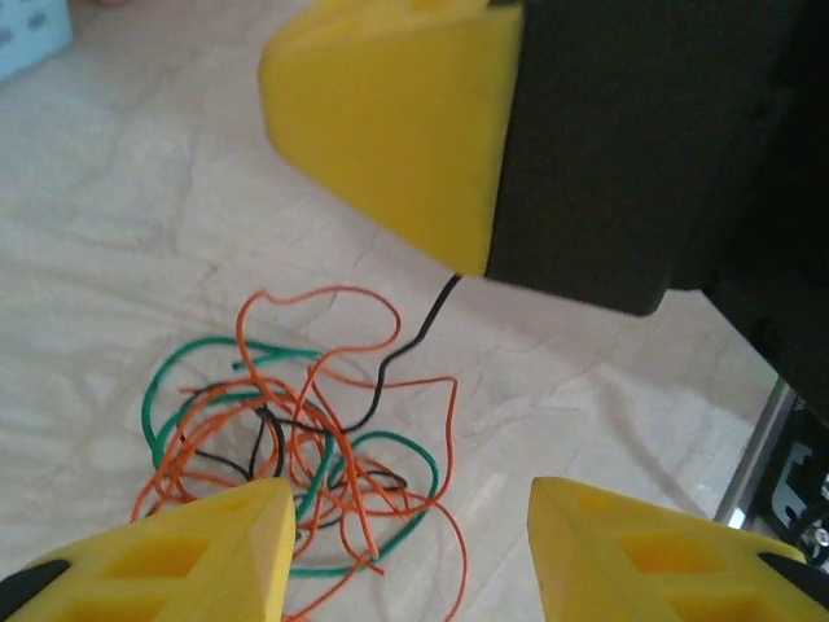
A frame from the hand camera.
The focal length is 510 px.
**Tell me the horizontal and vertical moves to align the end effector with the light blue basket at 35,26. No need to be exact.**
15 cm to the left and 9 cm up.

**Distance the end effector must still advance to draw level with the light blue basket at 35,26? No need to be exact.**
Roughly 16 cm.

